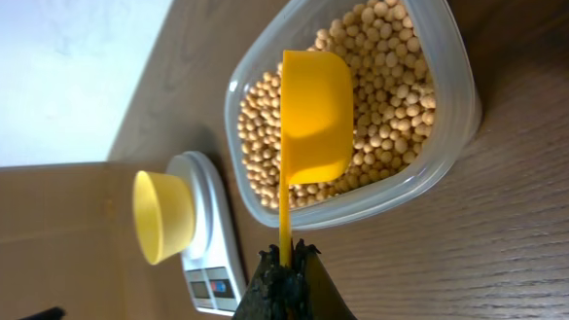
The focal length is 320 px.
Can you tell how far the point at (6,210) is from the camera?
Maybe 915 millimetres.
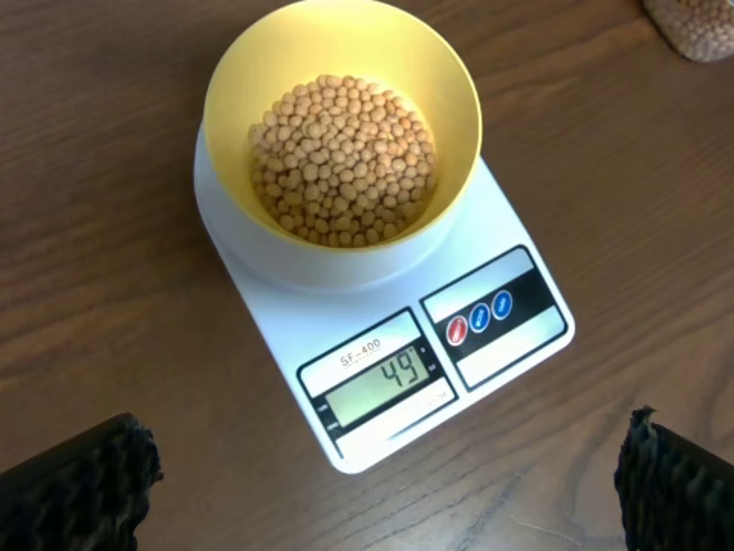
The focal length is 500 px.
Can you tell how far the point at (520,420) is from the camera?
Maybe 270 millimetres.
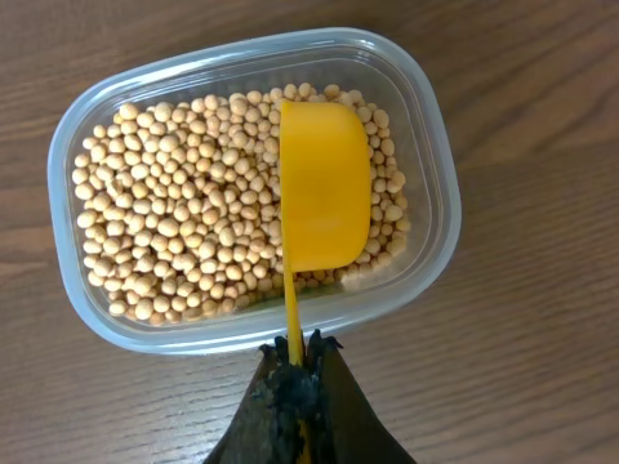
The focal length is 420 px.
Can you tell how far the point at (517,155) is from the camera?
Maybe 239 millimetres.
